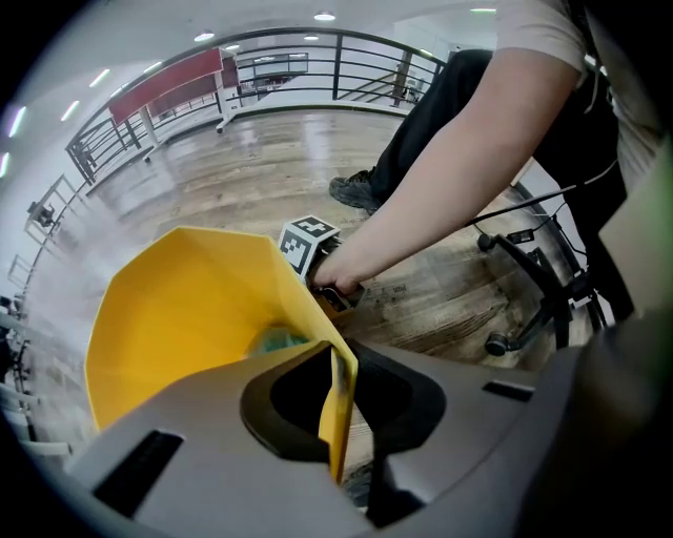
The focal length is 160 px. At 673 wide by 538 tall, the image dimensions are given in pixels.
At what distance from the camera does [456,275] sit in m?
0.446

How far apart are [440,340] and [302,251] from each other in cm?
40.2

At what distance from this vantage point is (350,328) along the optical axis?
0.352m

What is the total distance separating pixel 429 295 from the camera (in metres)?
0.406

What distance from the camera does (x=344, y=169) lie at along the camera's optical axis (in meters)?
0.703

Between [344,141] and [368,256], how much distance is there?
1.087 metres

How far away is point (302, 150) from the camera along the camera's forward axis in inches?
30.90

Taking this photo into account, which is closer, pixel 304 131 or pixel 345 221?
pixel 345 221

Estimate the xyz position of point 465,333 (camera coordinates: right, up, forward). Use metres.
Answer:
(0.363, -0.194, 0.353)

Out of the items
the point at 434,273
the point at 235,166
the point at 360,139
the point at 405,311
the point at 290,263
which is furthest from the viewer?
the point at 360,139

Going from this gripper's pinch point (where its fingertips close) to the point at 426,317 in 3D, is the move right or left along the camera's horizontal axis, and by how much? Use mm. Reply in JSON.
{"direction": "right", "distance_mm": 229}

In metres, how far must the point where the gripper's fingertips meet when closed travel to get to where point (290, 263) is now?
0.156

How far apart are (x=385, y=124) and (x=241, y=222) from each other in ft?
6.031

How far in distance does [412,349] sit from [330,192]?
58.9cm

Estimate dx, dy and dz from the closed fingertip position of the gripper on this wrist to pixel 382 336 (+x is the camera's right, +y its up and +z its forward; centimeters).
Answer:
(10.0, -11.6, 23.5)

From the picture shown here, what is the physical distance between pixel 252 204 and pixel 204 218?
0.200 m

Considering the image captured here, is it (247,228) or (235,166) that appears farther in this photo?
(235,166)

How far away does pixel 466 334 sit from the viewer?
1.152 feet

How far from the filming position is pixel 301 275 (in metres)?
0.230

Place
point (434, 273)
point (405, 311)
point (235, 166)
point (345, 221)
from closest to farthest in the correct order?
point (405, 311), point (434, 273), point (345, 221), point (235, 166)

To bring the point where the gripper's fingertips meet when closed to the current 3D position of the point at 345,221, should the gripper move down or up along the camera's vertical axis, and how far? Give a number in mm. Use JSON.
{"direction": "up", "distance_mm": 202}

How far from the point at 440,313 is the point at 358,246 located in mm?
345

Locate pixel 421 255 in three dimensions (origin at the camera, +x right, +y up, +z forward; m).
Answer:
(0.273, 0.029, 0.474)

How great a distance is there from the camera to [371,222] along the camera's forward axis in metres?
0.205

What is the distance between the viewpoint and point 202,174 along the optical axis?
2.098 ft

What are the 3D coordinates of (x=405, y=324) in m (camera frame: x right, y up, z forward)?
(0.172, -0.148, 0.363)
